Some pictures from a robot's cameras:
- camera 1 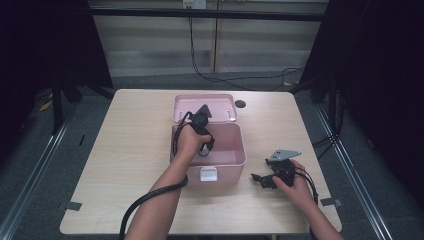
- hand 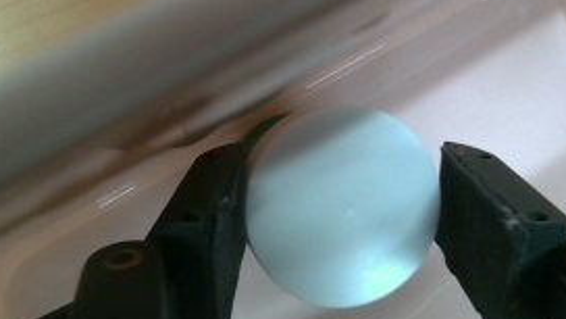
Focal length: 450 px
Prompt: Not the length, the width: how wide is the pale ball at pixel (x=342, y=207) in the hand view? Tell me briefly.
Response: Maybe 1.3 in.

